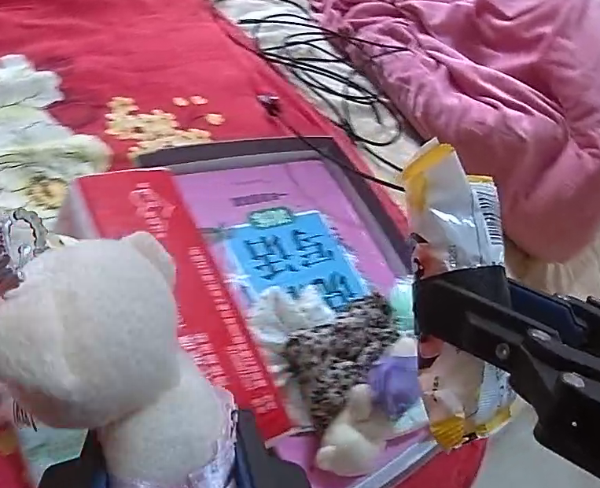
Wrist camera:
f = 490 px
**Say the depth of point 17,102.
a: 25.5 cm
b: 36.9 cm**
b: 36.9 cm

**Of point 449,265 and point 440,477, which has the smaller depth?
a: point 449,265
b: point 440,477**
a: point 449,265

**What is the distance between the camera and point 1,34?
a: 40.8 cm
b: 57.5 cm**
a: 40.8 cm

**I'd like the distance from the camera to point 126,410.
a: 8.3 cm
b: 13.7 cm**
a: 8.3 cm

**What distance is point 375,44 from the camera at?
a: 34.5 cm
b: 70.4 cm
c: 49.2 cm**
b: 70.4 cm

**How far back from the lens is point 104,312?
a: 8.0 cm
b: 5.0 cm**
a: 8.0 cm

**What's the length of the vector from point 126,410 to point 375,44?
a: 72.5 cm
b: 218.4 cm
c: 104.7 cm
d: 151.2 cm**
a: 72.5 cm

